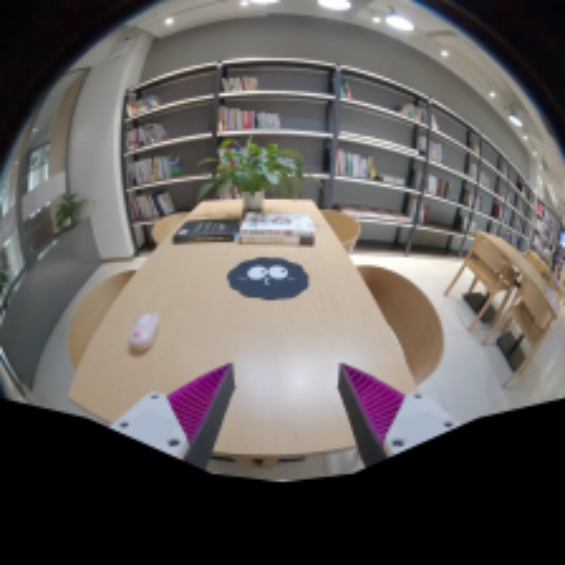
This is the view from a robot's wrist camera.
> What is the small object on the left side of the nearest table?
It is a pale computer mouse.
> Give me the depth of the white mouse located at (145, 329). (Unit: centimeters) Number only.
37.8
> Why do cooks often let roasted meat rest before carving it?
Resting helps the meat keep more of its juices when it is cut.
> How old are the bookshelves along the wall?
I can't tell their age from the photo.
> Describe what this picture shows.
A gripper reaches over a light wooden table holding a computer mouse, a dark mat with a cartoon face, books and a potted plant, in a room lined with bookshelves.
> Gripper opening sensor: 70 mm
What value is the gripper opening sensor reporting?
The gripper opening sensor reports 70 mm.
